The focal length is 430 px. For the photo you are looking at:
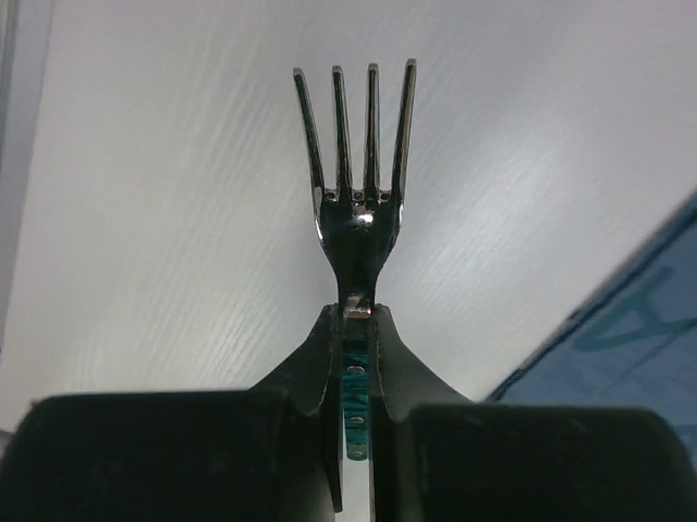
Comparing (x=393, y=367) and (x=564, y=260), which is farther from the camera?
(x=564, y=260)

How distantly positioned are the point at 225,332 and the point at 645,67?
0.22m

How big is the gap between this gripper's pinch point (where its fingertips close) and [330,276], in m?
0.06

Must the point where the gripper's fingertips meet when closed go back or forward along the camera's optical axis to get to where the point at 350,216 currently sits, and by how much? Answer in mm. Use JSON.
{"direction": "back", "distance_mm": 29}

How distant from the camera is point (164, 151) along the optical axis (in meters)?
0.18

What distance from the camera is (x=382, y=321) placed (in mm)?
126

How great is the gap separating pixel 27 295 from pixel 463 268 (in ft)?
0.74

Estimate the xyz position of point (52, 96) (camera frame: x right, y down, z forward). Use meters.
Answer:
(-0.120, -0.066, 0.168)

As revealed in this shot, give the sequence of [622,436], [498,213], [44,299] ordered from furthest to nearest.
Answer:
1. [44,299]
2. [498,213]
3. [622,436]

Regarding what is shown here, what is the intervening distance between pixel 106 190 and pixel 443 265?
158 millimetres

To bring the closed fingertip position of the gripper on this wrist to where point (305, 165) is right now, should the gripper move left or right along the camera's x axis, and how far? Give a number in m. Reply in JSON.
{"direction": "left", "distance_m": 0.021}

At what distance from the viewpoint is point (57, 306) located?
225mm

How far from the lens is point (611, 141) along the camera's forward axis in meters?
0.17

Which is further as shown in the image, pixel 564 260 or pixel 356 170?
pixel 564 260

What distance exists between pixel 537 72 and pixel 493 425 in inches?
6.31

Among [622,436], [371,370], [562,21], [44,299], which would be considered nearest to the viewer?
[622,436]

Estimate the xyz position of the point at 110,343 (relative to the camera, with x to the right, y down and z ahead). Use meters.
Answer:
(-0.137, 0.046, 0.237)

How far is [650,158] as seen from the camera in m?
0.17

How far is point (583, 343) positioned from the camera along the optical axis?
0.732ft

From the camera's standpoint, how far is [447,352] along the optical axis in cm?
23.1

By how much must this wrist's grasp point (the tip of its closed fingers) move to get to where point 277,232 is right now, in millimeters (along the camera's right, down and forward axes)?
(-36, -33, 47)

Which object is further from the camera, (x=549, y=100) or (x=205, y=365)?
(x=205, y=365)

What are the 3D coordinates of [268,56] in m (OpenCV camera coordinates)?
(-0.032, -0.077, 0.158)

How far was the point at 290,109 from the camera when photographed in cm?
16.7

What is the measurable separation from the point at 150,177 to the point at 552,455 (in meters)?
0.19

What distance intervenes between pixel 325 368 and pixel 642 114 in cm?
16.0

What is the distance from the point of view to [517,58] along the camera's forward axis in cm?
15.5
